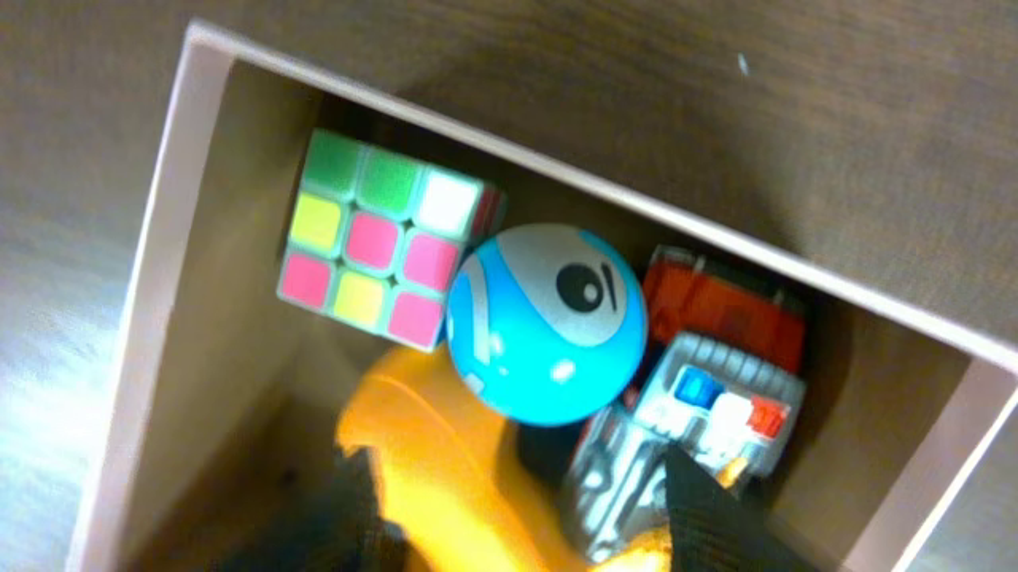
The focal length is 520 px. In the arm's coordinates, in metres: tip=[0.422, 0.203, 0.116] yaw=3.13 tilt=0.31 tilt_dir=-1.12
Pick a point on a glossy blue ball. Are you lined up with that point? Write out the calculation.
Glossy blue ball: at (546, 320)
Spot straight below the gripper: (527, 391)
Offset right in the picture ≈ 0.004 m
Offset up in the picture ≈ 0.019 m
Picture right, in the arm's axes = (cos(yaw), sin(yaw)) = (cos(3.13), sin(3.13)) = (-1.000, 0.012)
Picture up, in the arm's axes = (-sin(yaw), cos(yaw)) = (-0.012, -1.000)
Move = offset right × picture right + offset up × picture up = 0.004 × (-1.000, 0.012) + 0.019 × (-0.012, -1.000) = (-0.004, -0.019) m
New position = tip + move = (0.422, 0.203) + (-0.004, -0.019) = (0.418, 0.184) m
Distance to move = √((-0.004)² + (-0.019)²) = 0.019 m
Lined up (within 0.02 m)? 0.019 < 0.02, so yes
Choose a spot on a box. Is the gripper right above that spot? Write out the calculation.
Box: at (242, 367)
Spot straight below the gripper: (527, 391)
Offset right in the picture ≈ -0.108 m
Offset up in the picture ≈ -0.010 m, ignoring height (the point only appears above the landing spot because of the viewpoint)
Picture right, in the arm's axes = (cos(yaw), sin(yaw)) = (cos(3.13), sin(3.13)) = (-1.000, 0.012)
Picture up, in the arm's axes = (-sin(yaw), cos(yaw)) = (-0.012, -1.000)
Move = offset right × picture right + offset up × picture up = -0.108 × (-1.000, 0.012) + (-0.010) × (-0.012, -1.000) = (0.108, 0.009) m
New position = tip + move = (0.422, 0.203) + (0.108, 0.009) = (0.530, 0.212) m
Distance to move = √(0.108² + 0.009²) = 0.108 m
Lined up (within 0.02 m)? 0.108 ≥ 0.02, so no
